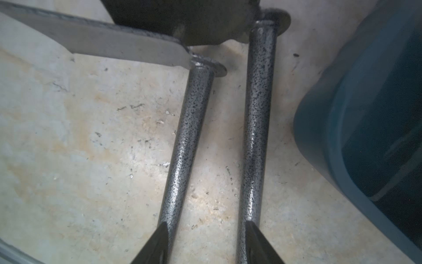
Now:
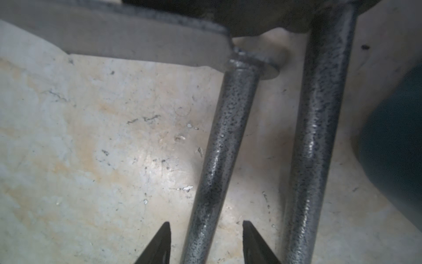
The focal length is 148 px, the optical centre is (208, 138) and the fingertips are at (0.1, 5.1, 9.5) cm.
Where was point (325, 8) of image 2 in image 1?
[254, 28]
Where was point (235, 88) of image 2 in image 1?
[195, 80]
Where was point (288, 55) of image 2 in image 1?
[241, 59]
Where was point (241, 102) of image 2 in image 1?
[199, 91]
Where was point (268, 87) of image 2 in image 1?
[227, 83]
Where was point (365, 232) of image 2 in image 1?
[307, 199]
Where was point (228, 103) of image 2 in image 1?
[191, 91]
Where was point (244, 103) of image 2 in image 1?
[202, 91]
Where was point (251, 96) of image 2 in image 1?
[208, 87]
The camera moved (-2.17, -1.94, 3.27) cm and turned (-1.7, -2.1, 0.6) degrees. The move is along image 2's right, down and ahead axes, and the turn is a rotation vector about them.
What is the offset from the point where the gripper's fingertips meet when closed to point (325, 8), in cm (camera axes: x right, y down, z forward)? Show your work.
In image 1: (254, 28)
Lens distortion: small
With the camera's turn undone = (254, 28) rotated by (1.7, 2.1, -0.6) degrees = (260, 19)
Shift in x = 260 - 325 = -65 px
Pixels from centre = 260 - 208 = 52 px
Depth = (focal length · move right - pixels from centre · move ahead) / shift = (148 · (-2.17) - 52 · 3.27) / (-65) = (-321.16 - 170.04) / (-65) = -491.2 / (-65) = 7.6 cm
Right of the camera ≈ 6.0 cm
Down from the camera ≈ -6.2 cm
Offset = (right, down, depth) - fingertips = (6.0, -6.2, 7.6) - (0.1, 5.1, 9.5) = (5.9, -11.3, -1.9) cm
Between the fingers? no
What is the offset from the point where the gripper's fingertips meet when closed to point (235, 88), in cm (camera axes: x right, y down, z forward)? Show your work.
In image 1: (195, 80)
Lens distortion: small
With the camera's turn undone = (195, 80) rotated by (1.7, 2.1, -0.6) degrees = (200, 75)
Shift in x = 200 - 235 = -35 px
Pixels from centre = 200 - 208 = -8 px
Depth = (focal length · move right - pixels from centre · move ahead) / shift = (148 · (-2.17) - (-8) · 3.27) / (-35) = (-321.16 - (-26.16)) / (-35) = -295 / (-35) = 8.4 cm
Right of the camera ≈ 1.5 cm
Down from the camera ≈ -2.6 cm
Offset = (right, down, depth) - fingertips = (1.5, -2.6, 8.4) - (0.1, 5.1, 9.5) = (1.4, -7.7, -1.1) cm
Between the fingers? no
